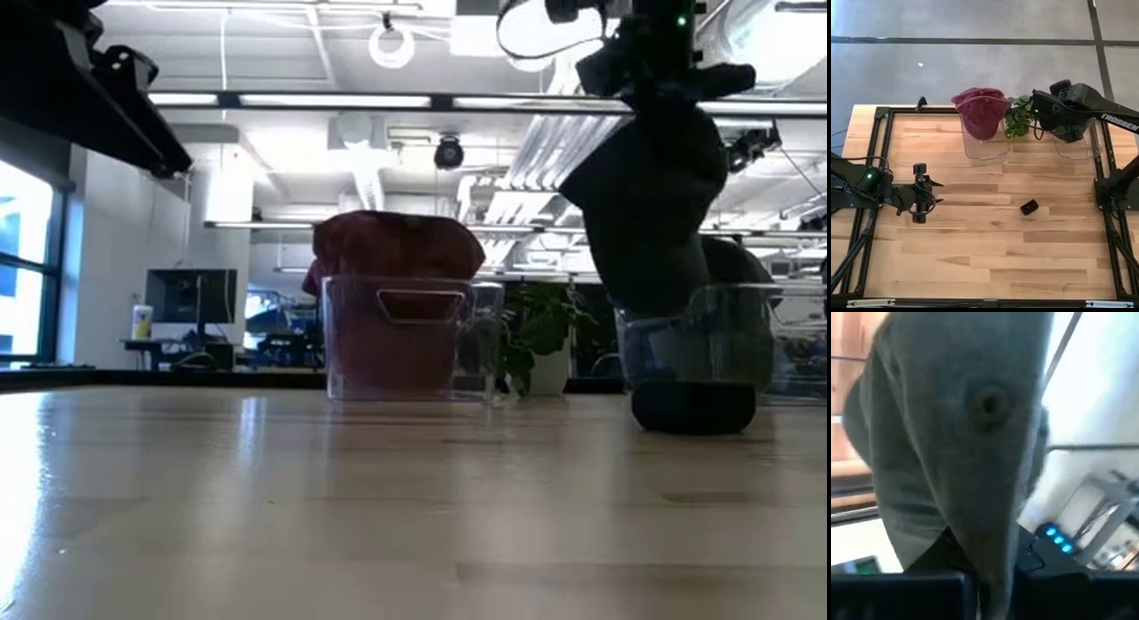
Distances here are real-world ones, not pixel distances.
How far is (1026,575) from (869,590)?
0.036m

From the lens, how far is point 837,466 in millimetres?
334

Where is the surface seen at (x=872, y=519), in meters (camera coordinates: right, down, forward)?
(-0.180, 0.086, 0.427)

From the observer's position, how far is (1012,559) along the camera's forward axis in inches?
2.62

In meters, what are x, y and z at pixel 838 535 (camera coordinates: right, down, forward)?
(-0.226, 0.106, 0.404)

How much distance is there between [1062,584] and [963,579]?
0.018 m

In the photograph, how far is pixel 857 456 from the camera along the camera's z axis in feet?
1.124

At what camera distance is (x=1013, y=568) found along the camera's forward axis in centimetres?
6.5

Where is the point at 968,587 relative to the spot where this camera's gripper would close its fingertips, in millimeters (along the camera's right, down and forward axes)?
(-1, -3, -73)

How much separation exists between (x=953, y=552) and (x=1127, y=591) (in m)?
0.039

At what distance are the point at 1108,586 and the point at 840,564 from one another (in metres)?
0.504

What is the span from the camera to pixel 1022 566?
63 millimetres

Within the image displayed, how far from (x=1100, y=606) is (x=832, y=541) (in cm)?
45.6

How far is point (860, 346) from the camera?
10.71 inches

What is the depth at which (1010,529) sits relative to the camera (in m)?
0.082

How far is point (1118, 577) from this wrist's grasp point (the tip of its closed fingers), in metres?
0.075

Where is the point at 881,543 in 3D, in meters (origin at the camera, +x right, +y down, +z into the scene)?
(-0.184, 0.138, 0.475)

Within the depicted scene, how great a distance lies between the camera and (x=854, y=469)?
1.159 ft

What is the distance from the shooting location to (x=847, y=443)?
1.062ft
